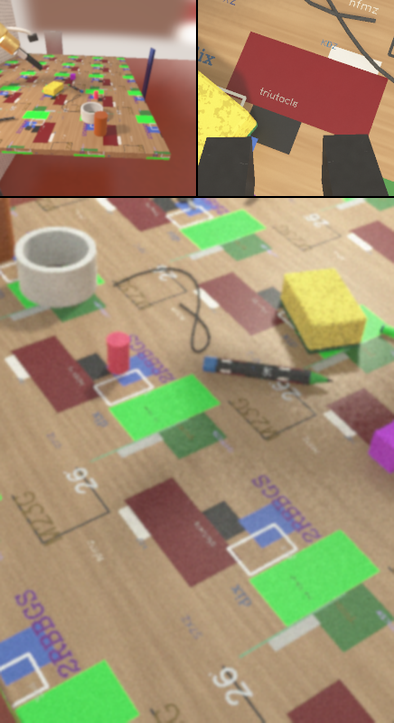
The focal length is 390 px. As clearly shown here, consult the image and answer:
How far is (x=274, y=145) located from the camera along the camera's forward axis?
0.943 ft

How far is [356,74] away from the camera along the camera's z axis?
0.974ft

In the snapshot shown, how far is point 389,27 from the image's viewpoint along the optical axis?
304 mm

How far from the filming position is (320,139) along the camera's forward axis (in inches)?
11.29
